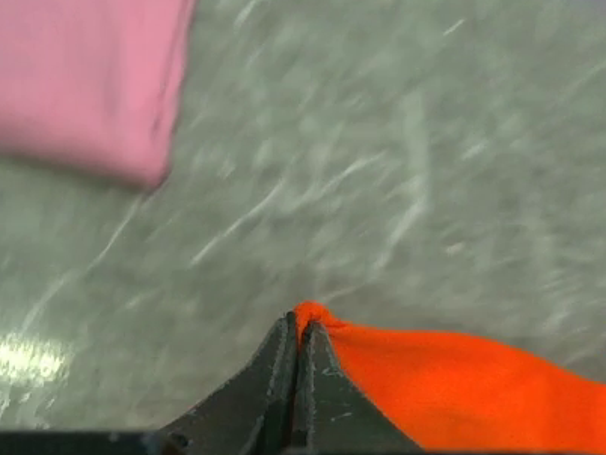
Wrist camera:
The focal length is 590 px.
How much more distant than pixel 513,368 is pixel 201,106?
[A] 0.062 meters
[B] 0.278 meters
[C] 0.030 meters
[D] 0.132 meters
[D]
